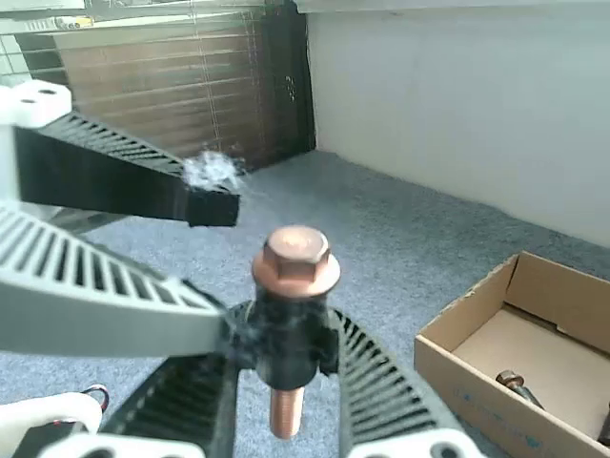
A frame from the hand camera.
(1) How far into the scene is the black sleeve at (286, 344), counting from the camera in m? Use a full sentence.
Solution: The black sleeve at (286, 344) is at a depth of 0.108 m.
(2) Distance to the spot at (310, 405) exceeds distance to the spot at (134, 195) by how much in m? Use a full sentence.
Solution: Measured from the camera, the spot at (310, 405) sits behind the spot at (134, 195) by 0.187 m.
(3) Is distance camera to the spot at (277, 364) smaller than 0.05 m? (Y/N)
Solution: N
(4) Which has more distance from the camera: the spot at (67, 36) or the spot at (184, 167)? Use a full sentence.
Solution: Of the spot at (184, 167) and the spot at (67, 36), the one with the larger depth is the spot at (67, 36).
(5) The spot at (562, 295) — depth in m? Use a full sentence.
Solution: The z-distance from the camera to the spot at (562, 295) is 0.360 m.
